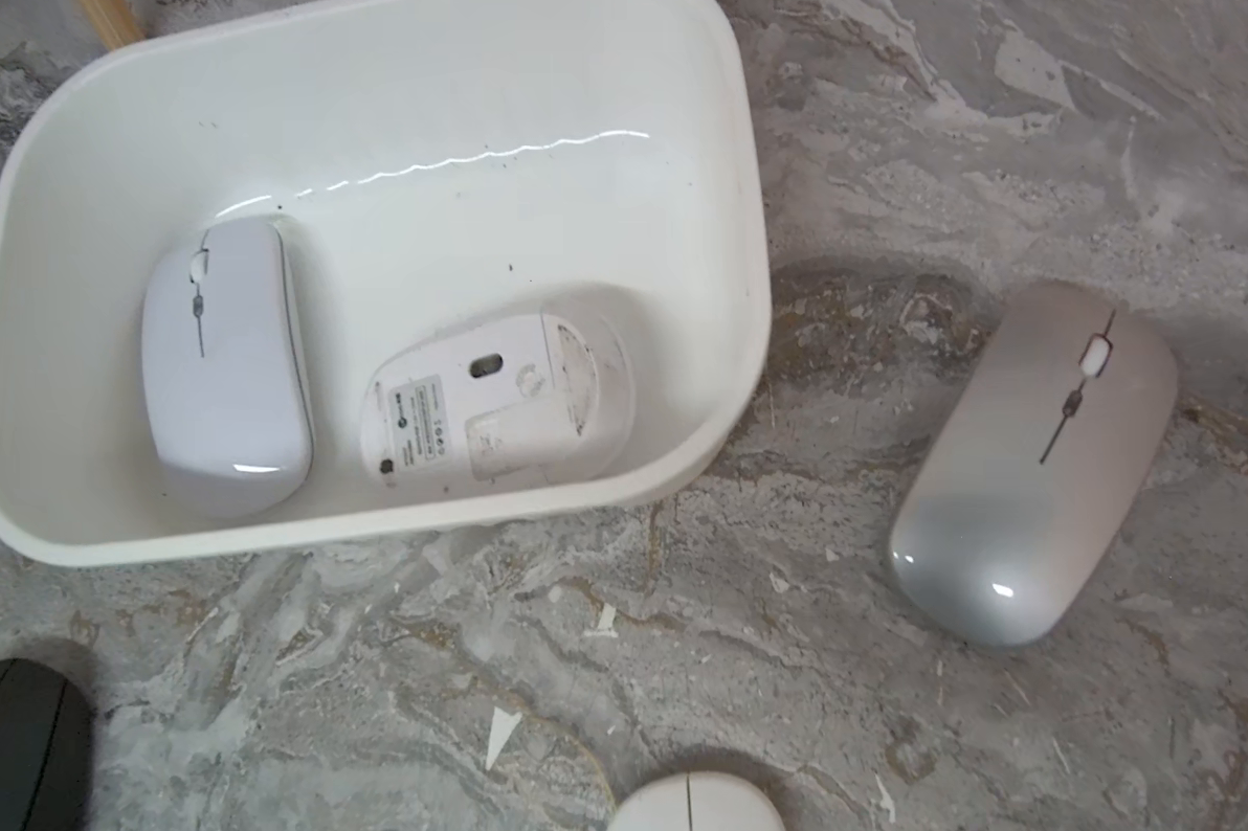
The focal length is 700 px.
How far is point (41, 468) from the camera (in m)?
0.228
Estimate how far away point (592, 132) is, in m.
0.273
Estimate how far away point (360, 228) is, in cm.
28.6
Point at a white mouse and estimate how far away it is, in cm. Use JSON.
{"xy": [219, 342], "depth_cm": 25.6}
